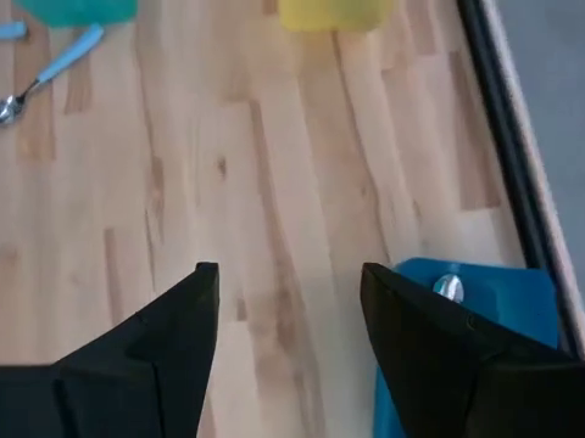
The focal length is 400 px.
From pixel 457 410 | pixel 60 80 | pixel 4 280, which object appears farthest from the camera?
pixel 60 80

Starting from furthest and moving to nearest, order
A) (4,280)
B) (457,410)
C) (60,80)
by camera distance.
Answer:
(60,80)
(4,280)
(457,410)

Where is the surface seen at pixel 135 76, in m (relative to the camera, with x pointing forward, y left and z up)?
(0.414, 0.169, 0.155)

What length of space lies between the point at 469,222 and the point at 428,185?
53 millimetres

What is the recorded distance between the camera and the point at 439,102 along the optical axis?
42.2 cm

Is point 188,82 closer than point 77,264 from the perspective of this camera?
No

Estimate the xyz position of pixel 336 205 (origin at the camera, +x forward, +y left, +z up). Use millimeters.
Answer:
(399, -43, 14)

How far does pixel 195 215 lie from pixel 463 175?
10.68 inches

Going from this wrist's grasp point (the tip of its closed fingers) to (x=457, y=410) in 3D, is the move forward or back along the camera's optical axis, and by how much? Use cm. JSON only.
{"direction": "back", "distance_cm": 4.0}

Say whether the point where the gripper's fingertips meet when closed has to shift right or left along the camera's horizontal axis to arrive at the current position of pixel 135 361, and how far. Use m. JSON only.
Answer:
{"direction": "left", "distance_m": 0.025}

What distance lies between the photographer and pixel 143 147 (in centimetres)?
40.1

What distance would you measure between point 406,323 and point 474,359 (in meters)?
0.021

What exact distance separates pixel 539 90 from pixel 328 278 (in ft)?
4.276

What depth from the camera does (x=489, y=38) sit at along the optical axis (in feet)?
1.379

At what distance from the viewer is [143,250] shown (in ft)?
1.256

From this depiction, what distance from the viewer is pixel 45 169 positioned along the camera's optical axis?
0.392 metres

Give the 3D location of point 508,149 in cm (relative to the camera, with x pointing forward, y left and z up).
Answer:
(39.8, -20.8, 6.8)

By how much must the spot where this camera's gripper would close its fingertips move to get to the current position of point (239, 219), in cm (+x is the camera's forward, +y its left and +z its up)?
(28.3, 5.5, 1.7)

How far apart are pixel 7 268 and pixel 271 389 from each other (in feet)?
0.938

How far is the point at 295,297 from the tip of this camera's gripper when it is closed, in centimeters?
27.9

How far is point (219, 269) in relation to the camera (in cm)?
38.3

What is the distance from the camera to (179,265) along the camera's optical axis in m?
0.382

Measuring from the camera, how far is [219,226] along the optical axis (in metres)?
0.390

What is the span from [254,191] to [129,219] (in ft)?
0.420

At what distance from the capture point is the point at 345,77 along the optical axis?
423 mm

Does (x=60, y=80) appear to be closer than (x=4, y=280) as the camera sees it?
No

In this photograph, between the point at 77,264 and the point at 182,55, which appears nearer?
the point at 77,264
